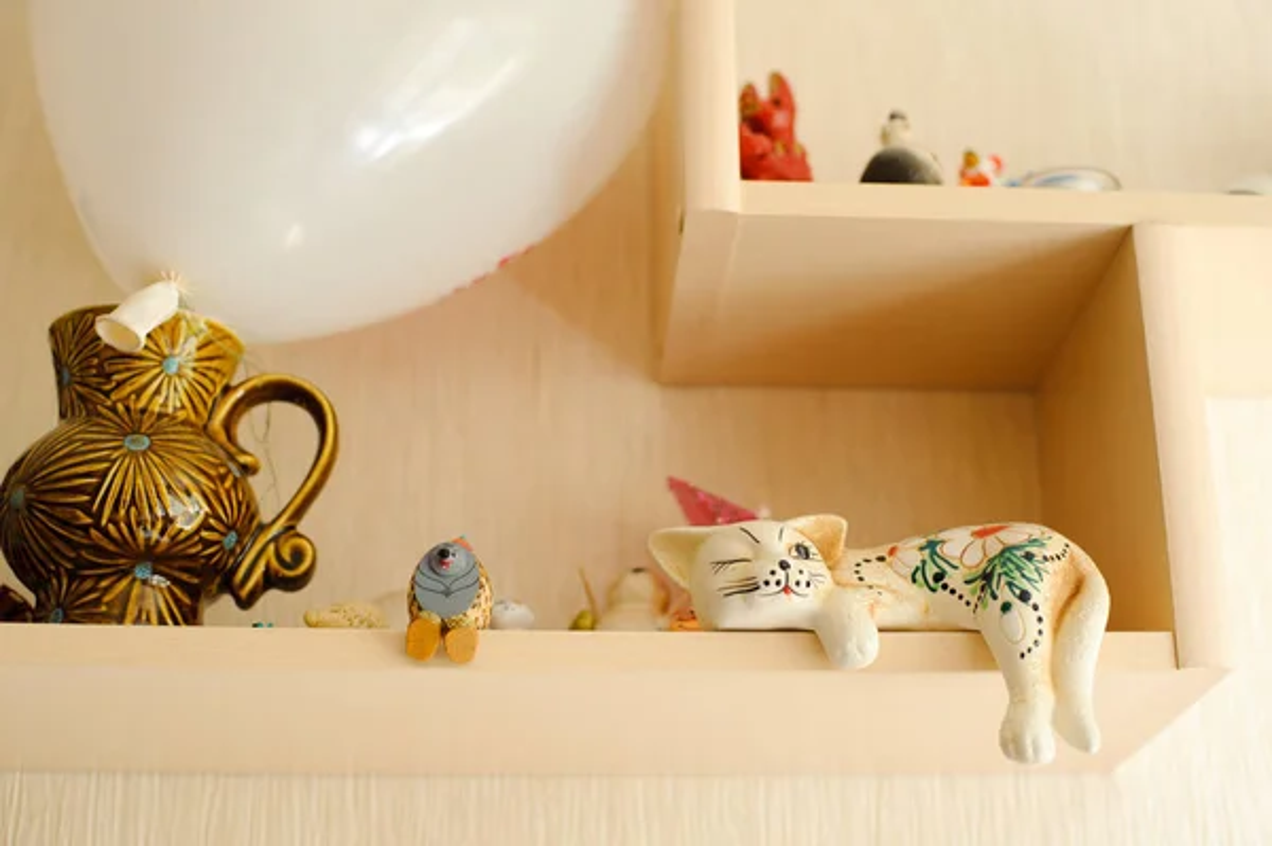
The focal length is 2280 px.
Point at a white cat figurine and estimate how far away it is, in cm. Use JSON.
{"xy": [916, 592], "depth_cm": 100.8}
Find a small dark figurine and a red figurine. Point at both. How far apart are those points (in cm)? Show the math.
Small dark figurine: pixel (448, 603), depth ≈ 97.0 cm
Red figurine: pixel (770, 134), depth ≈ 115.8 cm
Offset in the image plane ≈ 26.7 cm
Depth offset = 115.8 − 97.0 = 18.8 cm
Total distance = √(offset in the image plane² + depth offset²) = √(26.7² + 18.8²) = 32.7 cm
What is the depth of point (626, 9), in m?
1.08
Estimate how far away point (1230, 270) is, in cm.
111.9
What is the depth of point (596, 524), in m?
1.22
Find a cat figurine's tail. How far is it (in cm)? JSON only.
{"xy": [1080, 654], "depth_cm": 97.2}
